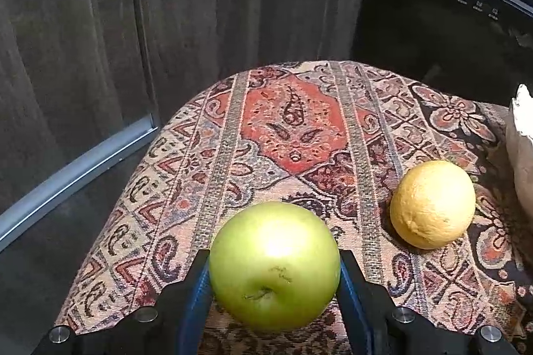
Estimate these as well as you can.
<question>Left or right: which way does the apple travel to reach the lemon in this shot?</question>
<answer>right</answer>
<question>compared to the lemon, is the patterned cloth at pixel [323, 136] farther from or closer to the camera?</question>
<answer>farther</answer>
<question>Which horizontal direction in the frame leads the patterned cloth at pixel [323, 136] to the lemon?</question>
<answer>right</answer>
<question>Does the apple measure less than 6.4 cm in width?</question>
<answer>yes</answer>
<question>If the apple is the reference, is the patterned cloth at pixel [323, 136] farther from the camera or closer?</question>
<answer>farther</answer>
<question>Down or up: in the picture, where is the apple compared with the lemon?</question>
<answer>down</answer>
